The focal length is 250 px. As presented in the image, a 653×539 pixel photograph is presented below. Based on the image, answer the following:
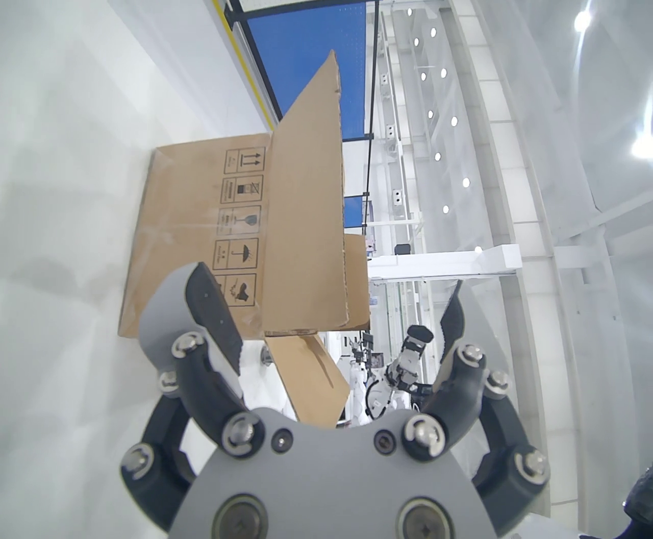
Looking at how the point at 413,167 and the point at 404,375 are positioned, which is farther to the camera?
the point at 413,167

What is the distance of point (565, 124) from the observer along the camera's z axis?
332.7cm

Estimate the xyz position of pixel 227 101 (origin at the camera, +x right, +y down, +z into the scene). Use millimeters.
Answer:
(-810, -1288, 1807)

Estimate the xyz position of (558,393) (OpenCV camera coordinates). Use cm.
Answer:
(350.7, 193.4, 352.9)

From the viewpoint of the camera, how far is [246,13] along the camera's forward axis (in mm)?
1736

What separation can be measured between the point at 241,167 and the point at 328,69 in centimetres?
13.6

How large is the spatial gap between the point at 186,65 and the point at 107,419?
1841mm

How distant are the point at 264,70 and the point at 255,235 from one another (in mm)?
2800

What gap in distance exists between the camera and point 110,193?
0.246m

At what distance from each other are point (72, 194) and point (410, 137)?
7284mm

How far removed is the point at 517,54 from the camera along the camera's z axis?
12.832 ft

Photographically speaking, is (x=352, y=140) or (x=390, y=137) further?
(x=390, y=137)

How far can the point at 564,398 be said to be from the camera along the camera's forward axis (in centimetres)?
349.9

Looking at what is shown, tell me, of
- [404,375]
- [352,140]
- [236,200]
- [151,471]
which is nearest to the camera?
[151,471]

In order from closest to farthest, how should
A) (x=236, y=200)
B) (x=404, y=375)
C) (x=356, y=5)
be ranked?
(x=236, y=200), (x=404, y=375), (x=356, y=5)

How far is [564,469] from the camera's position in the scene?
10.896 feet

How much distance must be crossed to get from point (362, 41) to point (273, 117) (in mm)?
1296

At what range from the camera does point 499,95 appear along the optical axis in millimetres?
4327

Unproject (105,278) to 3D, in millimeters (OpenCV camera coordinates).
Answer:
(-234, 10, 239)

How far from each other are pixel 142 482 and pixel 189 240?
0.247m

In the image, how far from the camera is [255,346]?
1.941 ft

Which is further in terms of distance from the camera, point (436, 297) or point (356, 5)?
point (436, 297)

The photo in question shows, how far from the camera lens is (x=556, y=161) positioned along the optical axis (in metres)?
3.561
